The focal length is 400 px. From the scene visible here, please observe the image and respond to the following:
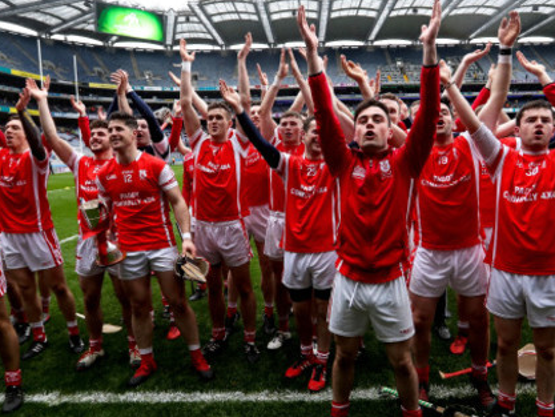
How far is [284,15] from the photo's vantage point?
38212 millimetres

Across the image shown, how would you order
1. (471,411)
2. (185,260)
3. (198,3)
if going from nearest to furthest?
(471,411) → (185,260) → (198,3)

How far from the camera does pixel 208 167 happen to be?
4.42m

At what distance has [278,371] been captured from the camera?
397cm

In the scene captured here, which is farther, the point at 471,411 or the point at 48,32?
the point at 48,32

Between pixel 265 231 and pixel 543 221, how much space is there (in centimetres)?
326

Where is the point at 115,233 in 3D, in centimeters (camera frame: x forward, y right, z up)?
(407, -159, -25)

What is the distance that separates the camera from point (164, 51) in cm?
5232

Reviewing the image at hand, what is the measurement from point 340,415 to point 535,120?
2594mm

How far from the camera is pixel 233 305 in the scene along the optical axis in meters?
5.11

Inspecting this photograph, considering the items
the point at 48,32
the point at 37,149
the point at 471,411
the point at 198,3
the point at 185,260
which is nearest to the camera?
the point at 471,411

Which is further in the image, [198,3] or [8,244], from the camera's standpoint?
[198,3]

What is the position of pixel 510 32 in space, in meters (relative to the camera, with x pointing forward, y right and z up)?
(2.79, 1.73, 1.31)

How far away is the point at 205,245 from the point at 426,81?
2966 mm

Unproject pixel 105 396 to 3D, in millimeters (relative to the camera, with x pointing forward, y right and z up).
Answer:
(3797, -1548, -1707)

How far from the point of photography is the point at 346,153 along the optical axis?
2.68m

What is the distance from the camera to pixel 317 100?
2388 millimetres

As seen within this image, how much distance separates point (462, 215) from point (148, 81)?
51242 mm

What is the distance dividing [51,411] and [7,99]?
4859 centimetres

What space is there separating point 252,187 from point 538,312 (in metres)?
3.51

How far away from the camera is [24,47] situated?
1761 inches

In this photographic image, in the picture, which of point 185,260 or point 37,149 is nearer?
point 185,260

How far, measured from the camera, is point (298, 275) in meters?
3.68
